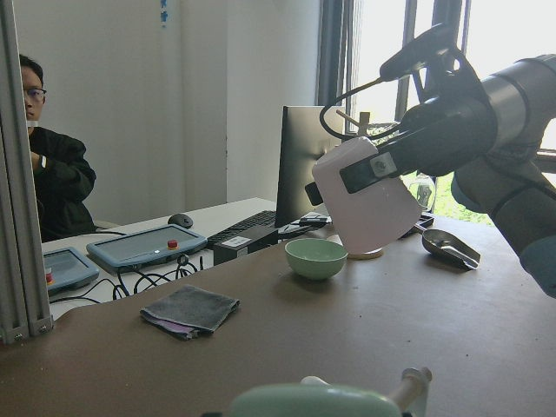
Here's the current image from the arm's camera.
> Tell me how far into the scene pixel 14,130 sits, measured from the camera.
53.6cm, roughly.
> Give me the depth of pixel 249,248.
The depth is 115.1cm.
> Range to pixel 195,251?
122.0cm, roughly.
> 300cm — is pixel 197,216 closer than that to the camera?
yep
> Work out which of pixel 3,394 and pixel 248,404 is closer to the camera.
Pixel 248,404 is closer to the camera.
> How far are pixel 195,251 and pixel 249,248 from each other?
That's roughly 18.4cm.
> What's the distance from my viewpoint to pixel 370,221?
38.0cm or so.
